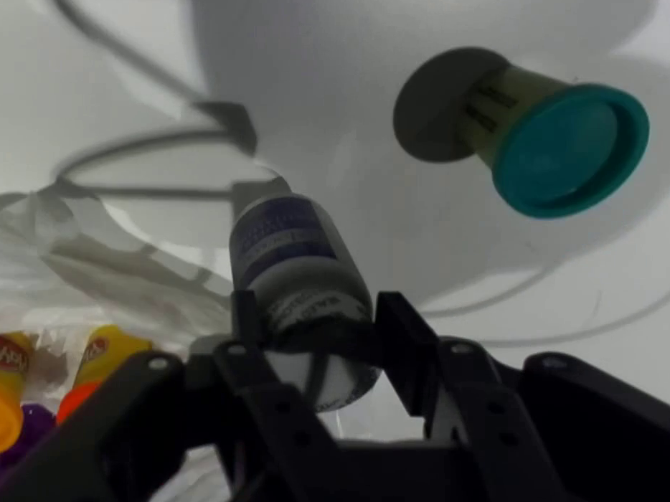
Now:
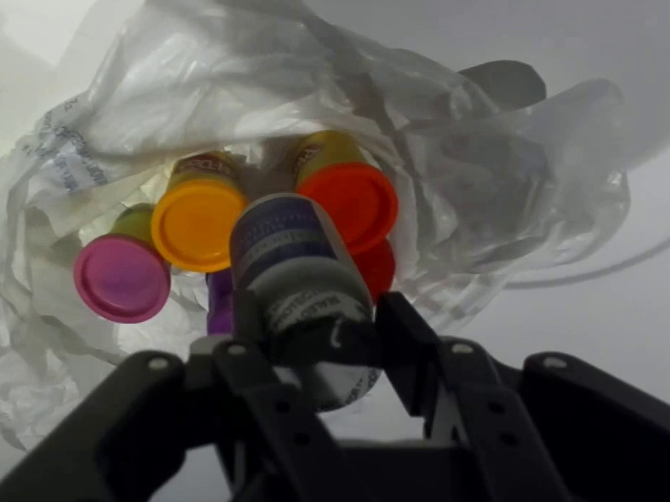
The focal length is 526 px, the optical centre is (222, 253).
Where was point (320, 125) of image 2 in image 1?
[110, 319]
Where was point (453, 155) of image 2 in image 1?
hidden
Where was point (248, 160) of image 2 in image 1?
[39, 343]
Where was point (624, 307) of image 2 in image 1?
hidden
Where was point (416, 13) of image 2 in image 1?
[203, 242]
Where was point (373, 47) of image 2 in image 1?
[160, 267]
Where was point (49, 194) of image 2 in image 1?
out of view
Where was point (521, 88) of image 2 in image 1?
hidden
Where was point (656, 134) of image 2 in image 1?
hidden
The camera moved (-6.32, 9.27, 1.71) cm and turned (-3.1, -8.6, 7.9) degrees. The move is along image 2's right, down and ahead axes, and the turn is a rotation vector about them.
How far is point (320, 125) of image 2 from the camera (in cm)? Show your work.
Same point in image 1: (110, 319)
Lens distortion: small
Without the rotation = (110, 319) rotated by (3.1, 8.6, -7.9) degrees = (199, 298)
Parallax in y = 298 − 125 = 173 px
Pixels from centre = 298 − 253 = 45 px
Depth = (focal length × move down − pixels from centre × move ahead) ÷ parallax = (526 × 9.27 − 45 × 1.71) ÷ 173 = (4876.02 − 76.95) ÷ 173 = 4799.07 ÷ 173 = 27.7 cm
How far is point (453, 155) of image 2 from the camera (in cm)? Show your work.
Same point in image 1: hidden, so can't triangulate
Depth ≈ 26.7 cm
